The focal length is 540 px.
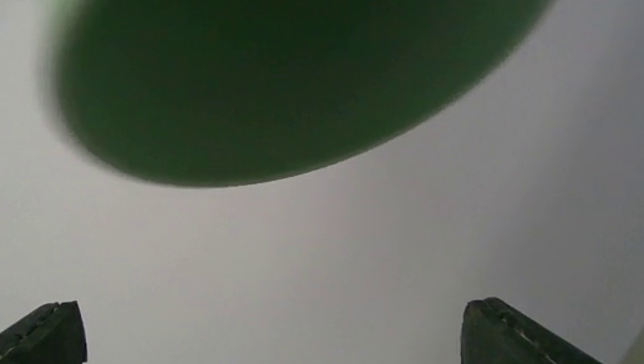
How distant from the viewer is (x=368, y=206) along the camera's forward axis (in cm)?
47.7

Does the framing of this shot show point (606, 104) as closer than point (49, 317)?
No

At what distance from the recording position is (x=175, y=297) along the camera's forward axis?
1.462 ft

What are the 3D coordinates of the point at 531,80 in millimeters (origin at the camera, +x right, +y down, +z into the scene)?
(191, -95, 514)

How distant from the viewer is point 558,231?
19.23 inches

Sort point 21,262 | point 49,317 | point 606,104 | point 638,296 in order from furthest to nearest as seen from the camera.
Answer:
1. point 606,104
2. point 638,296
3. point 21,262
4. point 49,317

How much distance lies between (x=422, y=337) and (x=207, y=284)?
7.12 inches

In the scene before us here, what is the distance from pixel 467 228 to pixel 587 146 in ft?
0.443

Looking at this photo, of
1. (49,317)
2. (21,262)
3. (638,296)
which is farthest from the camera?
(638,296)

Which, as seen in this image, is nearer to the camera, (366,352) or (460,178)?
(366,352)

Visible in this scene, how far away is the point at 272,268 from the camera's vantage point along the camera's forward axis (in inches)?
18.06

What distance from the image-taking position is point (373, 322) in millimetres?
458

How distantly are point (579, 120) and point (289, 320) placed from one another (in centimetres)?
31.5

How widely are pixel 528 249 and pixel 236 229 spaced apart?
0.248 meters

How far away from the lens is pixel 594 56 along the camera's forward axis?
52.5 cm

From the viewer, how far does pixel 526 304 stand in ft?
1.553

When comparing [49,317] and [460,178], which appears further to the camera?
[460,178]

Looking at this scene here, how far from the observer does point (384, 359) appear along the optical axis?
454 mm

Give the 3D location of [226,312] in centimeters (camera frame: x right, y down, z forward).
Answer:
(-8.0, 10.7, 44.8)

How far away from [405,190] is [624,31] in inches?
10.47

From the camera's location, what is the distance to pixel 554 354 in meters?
0.075

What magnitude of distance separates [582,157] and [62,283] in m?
0.463

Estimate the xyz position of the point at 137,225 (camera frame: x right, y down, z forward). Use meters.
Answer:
(-0.158, 0.037, 0.452)
